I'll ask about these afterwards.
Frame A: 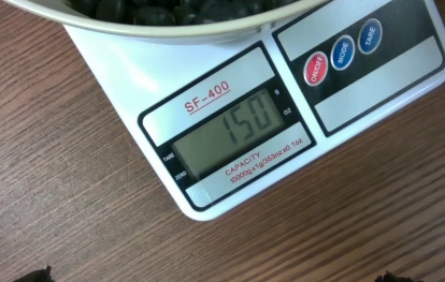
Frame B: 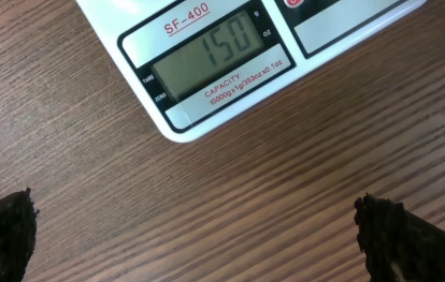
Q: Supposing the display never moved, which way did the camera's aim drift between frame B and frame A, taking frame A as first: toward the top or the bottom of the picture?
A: the bottom
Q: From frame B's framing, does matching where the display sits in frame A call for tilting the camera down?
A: no
